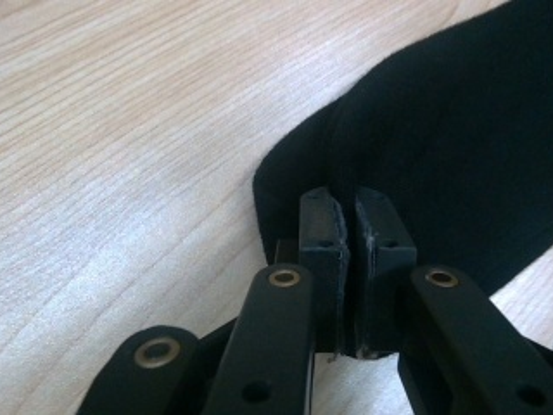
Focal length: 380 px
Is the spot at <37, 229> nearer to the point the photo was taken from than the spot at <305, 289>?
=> No
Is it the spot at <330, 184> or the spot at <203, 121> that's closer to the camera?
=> spot at <330, 184>
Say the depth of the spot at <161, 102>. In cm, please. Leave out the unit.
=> 12.9
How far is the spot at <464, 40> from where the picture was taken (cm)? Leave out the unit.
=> 13.2
